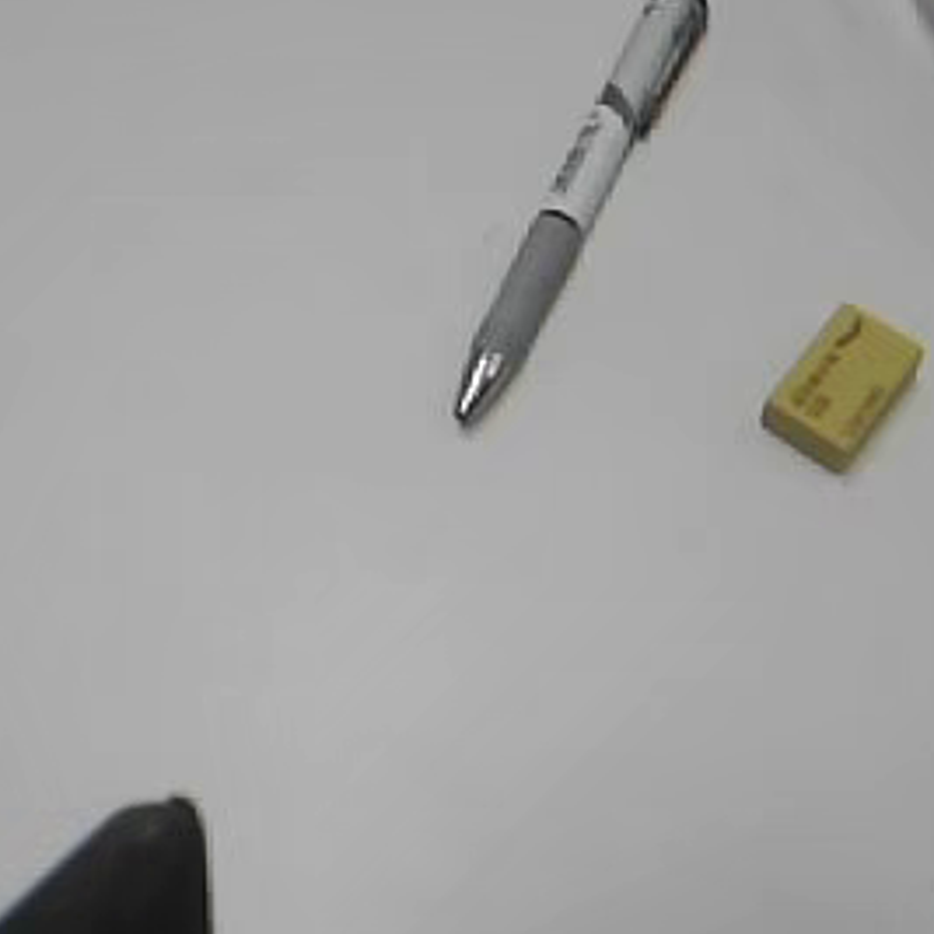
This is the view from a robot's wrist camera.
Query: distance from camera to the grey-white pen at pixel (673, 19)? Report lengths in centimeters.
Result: 41.6
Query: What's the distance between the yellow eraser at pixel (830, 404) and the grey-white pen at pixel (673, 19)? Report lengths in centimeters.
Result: 11.0
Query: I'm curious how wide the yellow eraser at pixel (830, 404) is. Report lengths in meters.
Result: 0.022
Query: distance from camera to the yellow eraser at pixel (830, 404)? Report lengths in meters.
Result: 0.368
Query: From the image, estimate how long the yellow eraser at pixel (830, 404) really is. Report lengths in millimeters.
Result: 34
